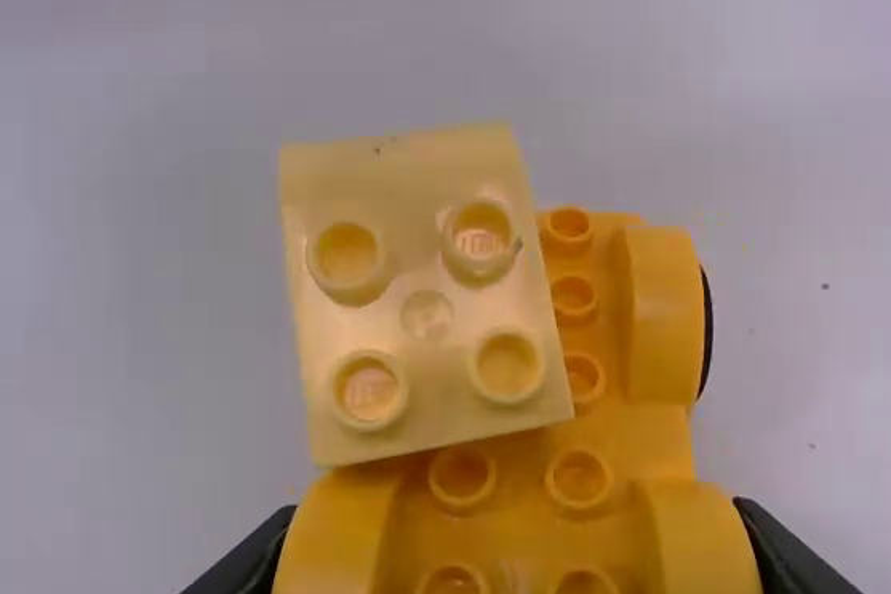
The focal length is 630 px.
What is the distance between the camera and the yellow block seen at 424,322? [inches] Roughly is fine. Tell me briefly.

Estimated at 3 inches.

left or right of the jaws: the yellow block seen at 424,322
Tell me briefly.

Left, as far as I can tell.

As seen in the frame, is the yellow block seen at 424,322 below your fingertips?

No.

